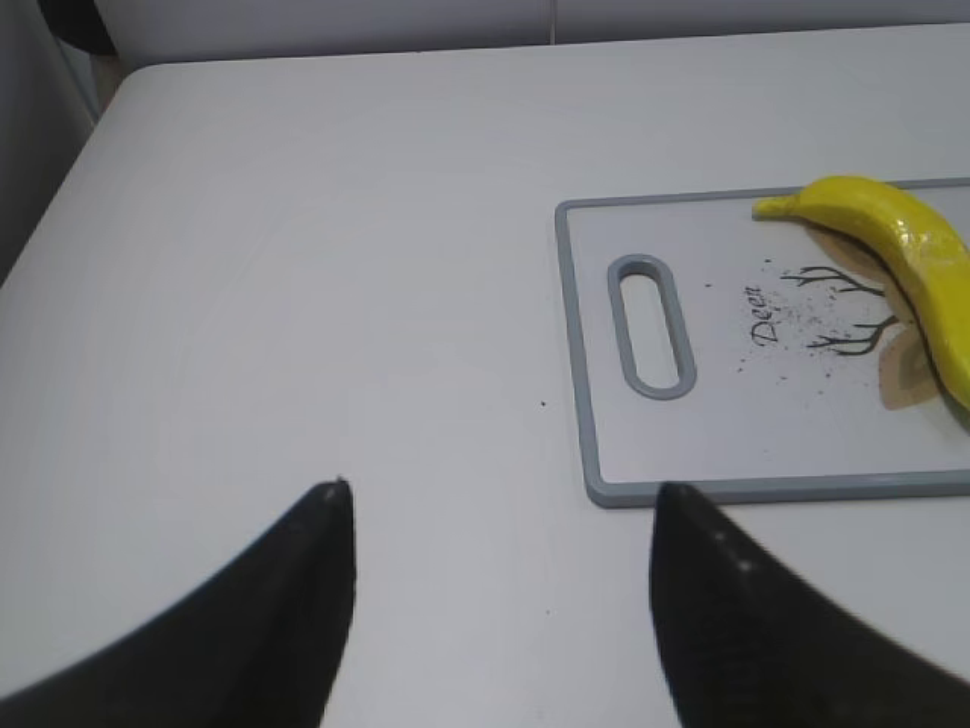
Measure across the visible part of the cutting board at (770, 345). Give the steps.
Actual span ≈ 19.8 cm
Endpoints: (570, 353), (922, 339)
Span in pixels = √((922 - 570)² + (353 - 339)²) = 352 px
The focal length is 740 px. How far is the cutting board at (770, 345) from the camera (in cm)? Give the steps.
Distance from the camera = focal length · actual span / span in pixels = 740 · 19.8 / 352 = 41.6 cm
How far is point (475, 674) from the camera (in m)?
0.327
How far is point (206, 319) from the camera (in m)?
0.471
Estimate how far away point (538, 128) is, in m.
0.585
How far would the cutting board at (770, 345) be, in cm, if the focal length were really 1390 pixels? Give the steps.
Distance from the camera = focal length · actual span / span in pixels = 1390 · 19.8 / 352 = 78.2 cm
